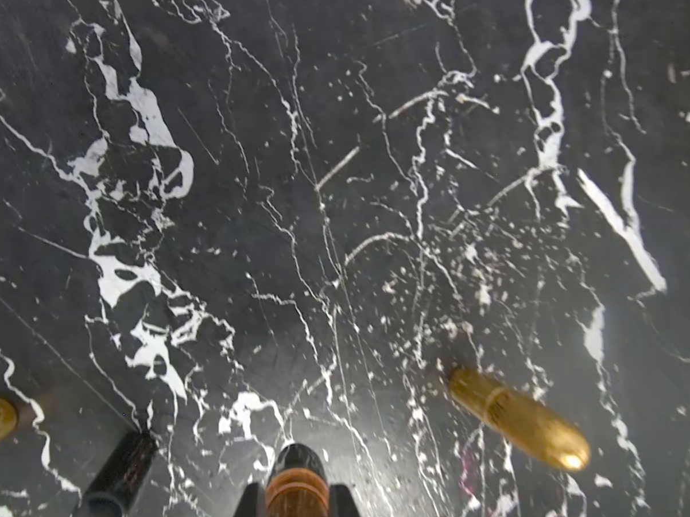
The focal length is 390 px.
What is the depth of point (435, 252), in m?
0.193
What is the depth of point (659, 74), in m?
0.199
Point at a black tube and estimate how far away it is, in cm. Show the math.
Position in the image: (107, 501)
Edge pixels: (96, 477), (135, 497)
Apparent size = √((135 - 96)² + (497 - 477)²) = 44 px
Physical size ≈ 1.7 cm
Distance from the camera = focal length · physical size / apparent size = 390 · 1.7 / 44 = 15.1 cm
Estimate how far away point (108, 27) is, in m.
0.167
